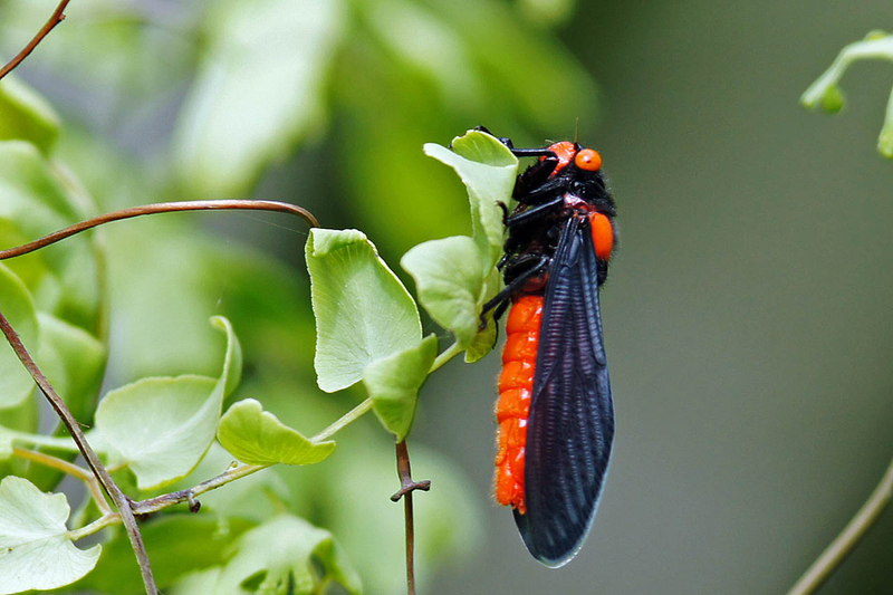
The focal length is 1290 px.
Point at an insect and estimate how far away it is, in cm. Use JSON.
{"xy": [555, 352], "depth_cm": 9.0}
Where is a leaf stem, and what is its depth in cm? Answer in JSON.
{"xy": [194, 490], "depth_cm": 6.5}
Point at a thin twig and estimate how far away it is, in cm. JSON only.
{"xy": [407, 509], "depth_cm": 6.6}
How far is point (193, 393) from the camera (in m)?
0.07
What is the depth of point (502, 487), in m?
0.09
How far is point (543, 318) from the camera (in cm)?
9.0
